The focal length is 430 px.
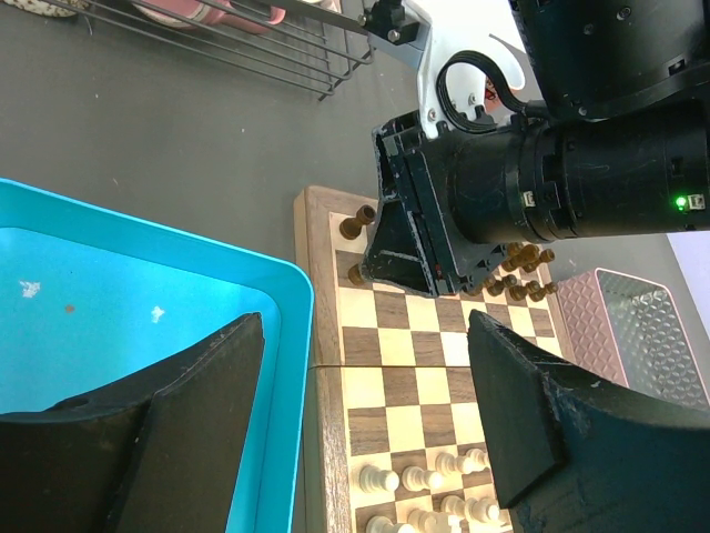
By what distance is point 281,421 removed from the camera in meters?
0.26

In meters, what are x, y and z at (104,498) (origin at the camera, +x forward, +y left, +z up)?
(0.064, 0.038, -0.034)

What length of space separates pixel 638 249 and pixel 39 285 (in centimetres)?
75.3

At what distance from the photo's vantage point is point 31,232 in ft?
0.82

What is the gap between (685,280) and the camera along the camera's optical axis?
28.58 inches

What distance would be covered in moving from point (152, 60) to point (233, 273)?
0.19 metres

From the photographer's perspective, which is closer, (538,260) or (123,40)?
(123,40)

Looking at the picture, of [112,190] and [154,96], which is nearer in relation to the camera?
[112,190]

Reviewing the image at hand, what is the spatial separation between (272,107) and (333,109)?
68 mm

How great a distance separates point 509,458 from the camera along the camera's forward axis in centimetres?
10.5

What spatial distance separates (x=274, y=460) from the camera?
25.2 centimetres

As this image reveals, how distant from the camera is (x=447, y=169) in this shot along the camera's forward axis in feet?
0.70

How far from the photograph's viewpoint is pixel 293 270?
270 millimetres

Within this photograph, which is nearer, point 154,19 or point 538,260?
point 154,19

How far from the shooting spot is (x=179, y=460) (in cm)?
8.4

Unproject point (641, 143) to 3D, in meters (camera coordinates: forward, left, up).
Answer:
(0.153, -0.100, 0.044)

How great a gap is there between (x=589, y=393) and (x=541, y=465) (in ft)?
0.06

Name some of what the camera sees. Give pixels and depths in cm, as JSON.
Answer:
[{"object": "board", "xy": [323, 445], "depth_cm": 27.0}, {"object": "blue tray", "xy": [134, 289], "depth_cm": 26.8}]
